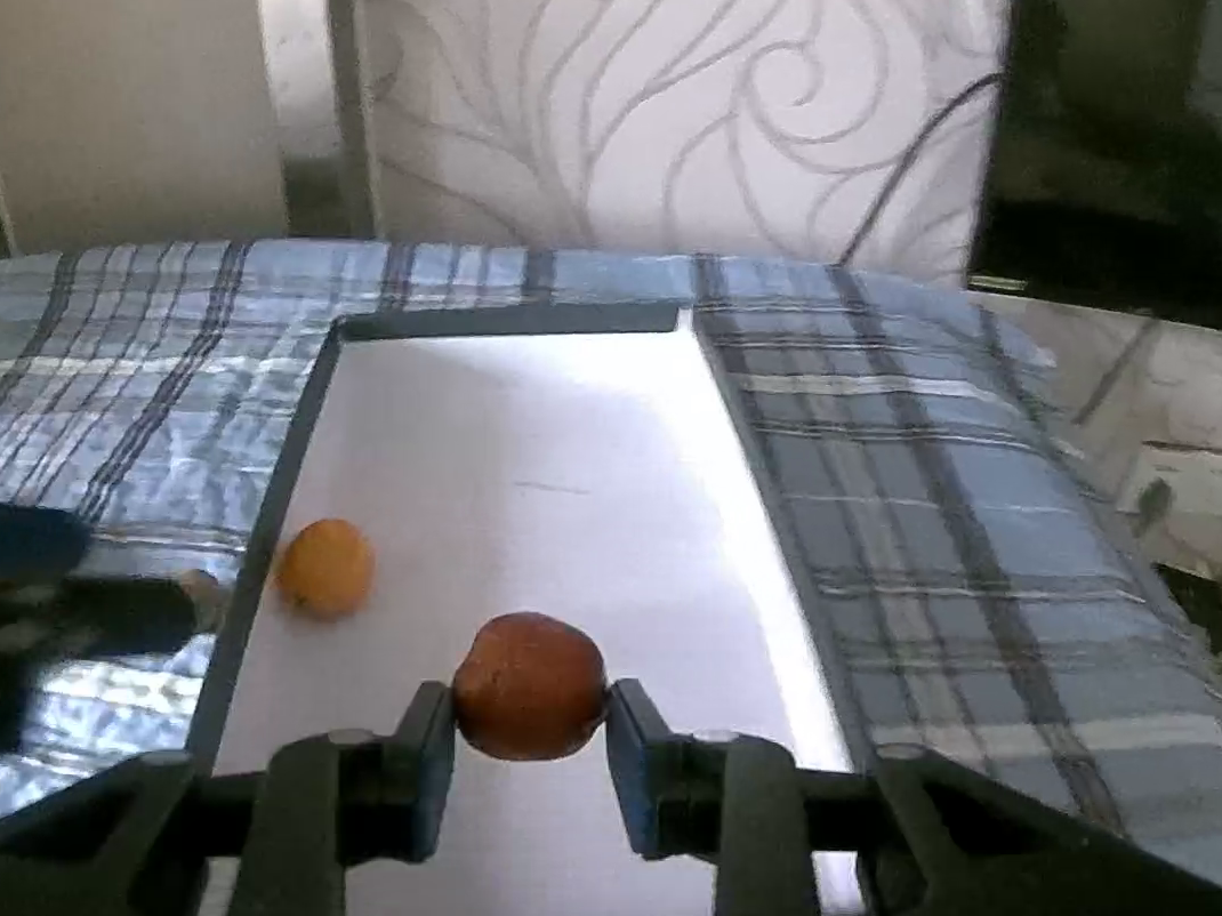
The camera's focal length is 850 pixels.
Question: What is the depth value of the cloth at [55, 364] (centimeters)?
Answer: About 46.3 cm.

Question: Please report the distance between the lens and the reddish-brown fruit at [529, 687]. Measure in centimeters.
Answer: About 13.5 cm.

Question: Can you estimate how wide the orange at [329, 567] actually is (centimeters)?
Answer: About 3.5 cm.

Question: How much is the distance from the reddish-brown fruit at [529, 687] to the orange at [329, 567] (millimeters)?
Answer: About 161 mm.

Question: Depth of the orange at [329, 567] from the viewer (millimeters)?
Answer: About 281 mm.

